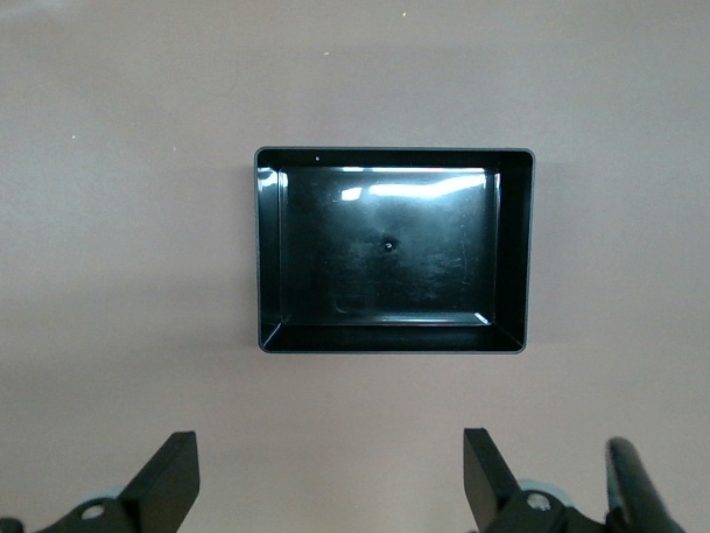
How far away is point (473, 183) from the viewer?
2.023 ft

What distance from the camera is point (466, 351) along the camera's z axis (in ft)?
1.788

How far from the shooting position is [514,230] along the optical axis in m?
0.580

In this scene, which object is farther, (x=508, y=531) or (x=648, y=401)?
(x=648, y=401)

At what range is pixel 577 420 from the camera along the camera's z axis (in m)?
0.646

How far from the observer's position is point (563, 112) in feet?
1.980

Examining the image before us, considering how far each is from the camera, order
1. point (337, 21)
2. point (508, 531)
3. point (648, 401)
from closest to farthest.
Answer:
1. point (508, 531)
2. point (337, 21)
3. point (648, 401)

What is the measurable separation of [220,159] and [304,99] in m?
0.140

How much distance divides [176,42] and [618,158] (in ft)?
2.024

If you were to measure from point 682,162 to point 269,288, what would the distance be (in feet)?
1.917

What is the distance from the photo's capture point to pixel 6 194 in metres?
0.631

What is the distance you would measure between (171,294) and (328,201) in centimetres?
25.8

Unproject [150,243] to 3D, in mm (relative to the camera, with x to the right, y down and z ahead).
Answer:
(-286, -33, 635)

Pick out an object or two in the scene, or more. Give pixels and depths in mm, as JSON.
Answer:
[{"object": "box", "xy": [517, 253], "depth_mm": 572}]

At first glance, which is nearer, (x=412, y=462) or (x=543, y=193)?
(x=543, y=193)

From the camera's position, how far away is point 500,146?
611mm

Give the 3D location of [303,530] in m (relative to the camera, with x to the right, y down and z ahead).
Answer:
(-0.077, 0.398, 0.672)

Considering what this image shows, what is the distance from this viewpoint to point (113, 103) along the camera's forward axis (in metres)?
0.616
